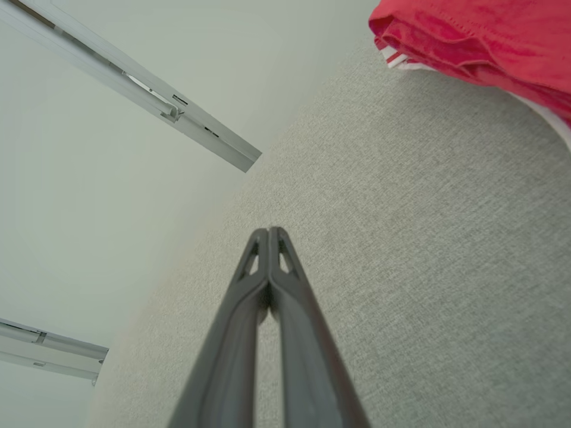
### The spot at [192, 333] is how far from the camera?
30.5 centimetres, roughly.

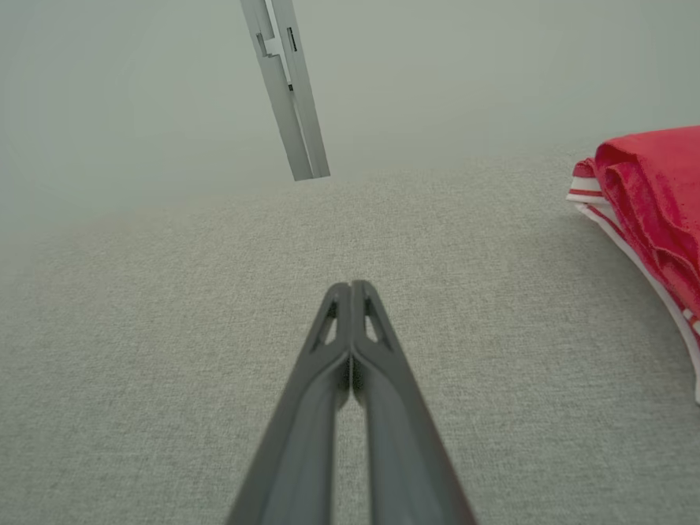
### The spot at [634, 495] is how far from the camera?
14.7 centimetres, roughly.

